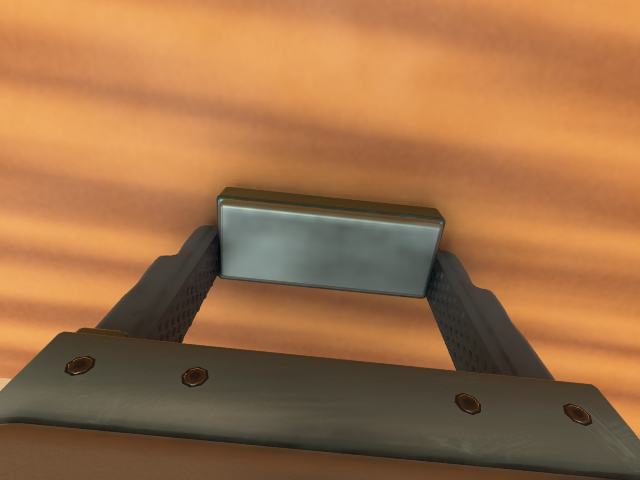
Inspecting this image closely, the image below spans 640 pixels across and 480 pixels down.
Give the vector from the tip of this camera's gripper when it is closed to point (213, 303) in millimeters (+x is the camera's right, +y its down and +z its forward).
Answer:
(-54, 23, 19)

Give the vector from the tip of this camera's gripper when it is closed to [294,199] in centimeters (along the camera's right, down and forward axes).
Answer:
(-1.2, -2.4, -1.7)

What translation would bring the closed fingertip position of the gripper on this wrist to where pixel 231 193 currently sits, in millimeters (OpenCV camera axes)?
(-37, -26, -18)

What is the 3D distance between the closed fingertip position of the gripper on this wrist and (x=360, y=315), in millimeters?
39

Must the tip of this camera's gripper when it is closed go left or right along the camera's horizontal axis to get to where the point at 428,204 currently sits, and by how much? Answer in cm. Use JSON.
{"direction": "right", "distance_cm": 4.4}

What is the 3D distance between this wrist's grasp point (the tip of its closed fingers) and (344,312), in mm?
35

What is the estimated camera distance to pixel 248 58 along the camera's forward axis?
13.5cm

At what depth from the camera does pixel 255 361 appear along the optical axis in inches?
2.87

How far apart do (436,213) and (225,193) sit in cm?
8.4

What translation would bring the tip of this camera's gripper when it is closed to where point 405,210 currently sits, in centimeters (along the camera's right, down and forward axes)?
(3.2, -2.0, -1.5)

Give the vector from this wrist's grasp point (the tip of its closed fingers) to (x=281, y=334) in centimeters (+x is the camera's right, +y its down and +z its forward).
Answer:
(-2.2, 4.0, 2.6)

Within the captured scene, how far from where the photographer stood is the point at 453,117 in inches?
5.60

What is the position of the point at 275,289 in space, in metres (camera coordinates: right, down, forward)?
(-0.021, 0.024, 0.178)

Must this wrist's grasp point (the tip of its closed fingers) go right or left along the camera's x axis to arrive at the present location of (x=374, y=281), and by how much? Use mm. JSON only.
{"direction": "right", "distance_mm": 20}

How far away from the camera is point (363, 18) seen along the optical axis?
0.423 feet

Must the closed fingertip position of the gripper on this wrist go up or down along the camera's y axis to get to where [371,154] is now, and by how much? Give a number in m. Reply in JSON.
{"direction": "up", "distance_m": 0.042}

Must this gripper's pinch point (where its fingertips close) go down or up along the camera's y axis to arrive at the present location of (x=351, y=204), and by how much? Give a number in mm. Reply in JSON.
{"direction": "up", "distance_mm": 22}

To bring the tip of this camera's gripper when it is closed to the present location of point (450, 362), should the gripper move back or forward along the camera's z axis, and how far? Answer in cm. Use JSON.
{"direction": "forward", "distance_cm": 3.1}
